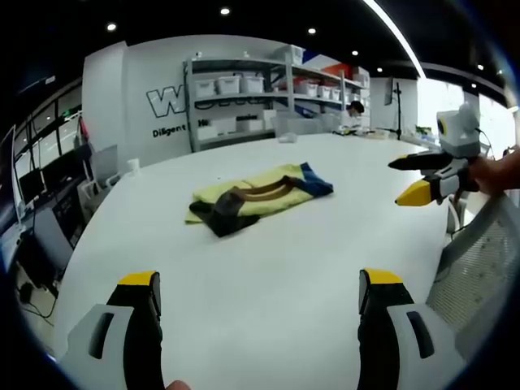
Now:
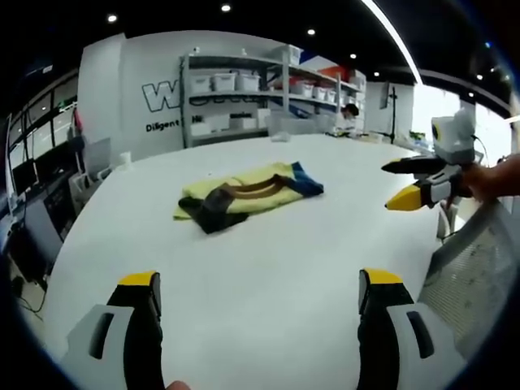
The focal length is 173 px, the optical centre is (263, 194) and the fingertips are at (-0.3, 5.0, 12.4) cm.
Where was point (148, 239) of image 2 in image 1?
[158, 244]
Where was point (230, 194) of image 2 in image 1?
[240, 197]
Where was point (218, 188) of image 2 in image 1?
[228, 192]
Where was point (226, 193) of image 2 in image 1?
[236, 197]
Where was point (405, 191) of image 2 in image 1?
[415, 186]
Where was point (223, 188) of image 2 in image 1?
[233, 191]
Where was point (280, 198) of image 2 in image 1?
[290, 199]
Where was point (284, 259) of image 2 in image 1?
[295, 260]
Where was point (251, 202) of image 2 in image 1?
[262, 204]
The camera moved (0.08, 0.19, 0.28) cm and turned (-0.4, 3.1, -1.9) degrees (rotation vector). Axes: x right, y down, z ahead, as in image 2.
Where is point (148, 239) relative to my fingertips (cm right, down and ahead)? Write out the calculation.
In image 1: (158, 244)
Lens distortion: too large to triangulate
Estimated depth: about 25.5 cm
Right of the camera: about -20.9 cm
Down from the camera: about 8.1 cm
From the fingertips = (right, down, depth) - fingertips = (-20.9, 8.1, 25.5) - (-0.3, 5.0, 12.4) = (-20.6, 3.1, 13.1) cm
Is that point where the fingertips would close? no
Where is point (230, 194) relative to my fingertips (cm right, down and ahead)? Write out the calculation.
In image 1: (240, 197)
Lens distortion: small
With the camera's turn undone = (240, 197) rotated by (0.4, -3.1, 1.9) degrees = (230, 195)
Parallax in y = 195 - 194 = 1 px, too small to triangulate
Estimated depth: about 34.1 cm
Right of the camera: about -6.7 cm
Down from the camera: about 0.0 cm
From the fingertips = (right, down, depth) - fingertips = (-6.7, 0.0, 34.1) - (-0.3, 5.0, 12.4) = (-6.4, -5.0, 21.7) cm
Is that point where the fingertips would close? no
